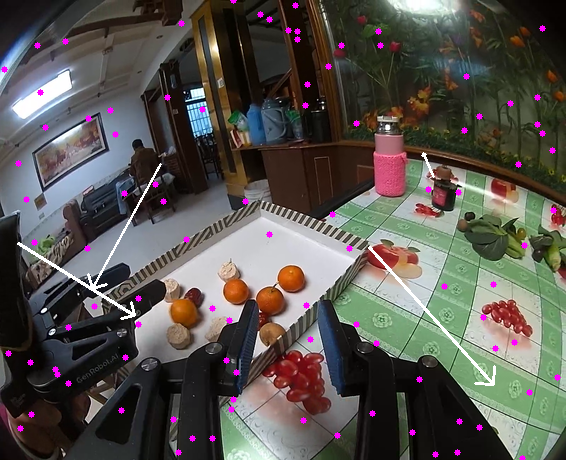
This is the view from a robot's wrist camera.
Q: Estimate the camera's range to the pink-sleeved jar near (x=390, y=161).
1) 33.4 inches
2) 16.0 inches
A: 2
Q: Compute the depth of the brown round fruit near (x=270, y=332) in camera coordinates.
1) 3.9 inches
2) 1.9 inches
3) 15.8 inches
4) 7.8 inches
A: 4
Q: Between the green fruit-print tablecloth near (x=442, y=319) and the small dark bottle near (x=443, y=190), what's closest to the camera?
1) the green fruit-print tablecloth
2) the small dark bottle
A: 1
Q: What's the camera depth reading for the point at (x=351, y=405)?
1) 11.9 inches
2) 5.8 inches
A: 2
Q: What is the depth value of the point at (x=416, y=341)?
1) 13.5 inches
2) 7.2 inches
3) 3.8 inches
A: 2
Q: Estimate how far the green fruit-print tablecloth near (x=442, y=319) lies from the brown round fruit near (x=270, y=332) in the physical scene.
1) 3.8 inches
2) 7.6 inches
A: 2
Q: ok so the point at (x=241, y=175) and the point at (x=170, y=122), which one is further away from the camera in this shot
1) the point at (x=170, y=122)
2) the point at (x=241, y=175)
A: 1
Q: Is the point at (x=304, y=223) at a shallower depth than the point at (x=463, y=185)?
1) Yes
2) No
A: 1
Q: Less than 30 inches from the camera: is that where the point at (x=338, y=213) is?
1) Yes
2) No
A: 1
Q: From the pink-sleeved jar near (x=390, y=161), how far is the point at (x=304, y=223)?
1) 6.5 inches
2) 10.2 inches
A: 2
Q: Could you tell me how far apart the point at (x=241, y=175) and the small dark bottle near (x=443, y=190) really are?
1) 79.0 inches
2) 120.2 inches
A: 1
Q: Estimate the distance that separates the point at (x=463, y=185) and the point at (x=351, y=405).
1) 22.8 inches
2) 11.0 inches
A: 1
